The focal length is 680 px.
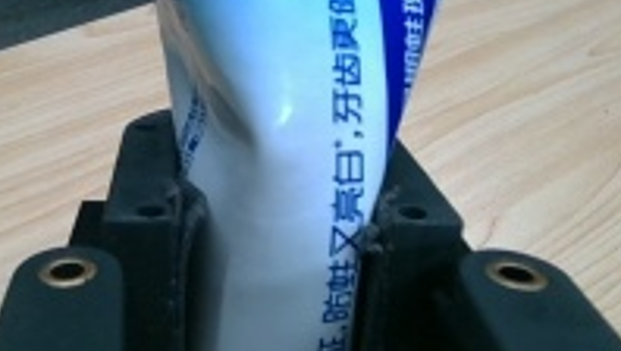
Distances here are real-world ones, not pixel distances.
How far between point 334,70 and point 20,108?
0.320 m

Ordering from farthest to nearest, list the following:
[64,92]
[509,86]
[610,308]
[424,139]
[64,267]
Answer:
[509,86] → [424,139] → [64,92] → [610,308] → [64,267]

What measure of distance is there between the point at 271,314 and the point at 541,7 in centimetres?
45.7

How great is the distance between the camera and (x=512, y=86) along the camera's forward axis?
1.424ft

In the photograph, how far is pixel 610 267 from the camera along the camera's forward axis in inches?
14.16

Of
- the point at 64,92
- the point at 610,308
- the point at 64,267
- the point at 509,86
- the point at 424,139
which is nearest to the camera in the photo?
the point at 64,267

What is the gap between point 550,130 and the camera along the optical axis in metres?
0.414

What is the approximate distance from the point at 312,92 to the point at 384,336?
3.1 centimetres

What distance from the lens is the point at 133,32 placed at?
40.8 cm

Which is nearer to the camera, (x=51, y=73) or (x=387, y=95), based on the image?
(x=387, y=95)

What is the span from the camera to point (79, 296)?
6.6 centimetres

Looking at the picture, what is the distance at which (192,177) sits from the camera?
3.32 inches

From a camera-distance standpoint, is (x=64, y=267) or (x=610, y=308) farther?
(x=610, y=308)

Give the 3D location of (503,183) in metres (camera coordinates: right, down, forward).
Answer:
(0.099, 0.003, 0.382)

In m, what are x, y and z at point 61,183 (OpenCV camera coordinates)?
(-0.126, 0.004, 0.329)

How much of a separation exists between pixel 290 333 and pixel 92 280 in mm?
27

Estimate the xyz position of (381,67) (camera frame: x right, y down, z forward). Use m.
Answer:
(0.008, -0.013, 0.081)

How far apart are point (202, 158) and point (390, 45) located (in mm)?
26

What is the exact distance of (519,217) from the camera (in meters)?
0.369

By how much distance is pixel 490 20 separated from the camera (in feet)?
1.548

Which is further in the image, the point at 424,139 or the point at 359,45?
the point at 424,139

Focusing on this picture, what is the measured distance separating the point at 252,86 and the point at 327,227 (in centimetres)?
1.9

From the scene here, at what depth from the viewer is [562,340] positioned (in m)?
0.068
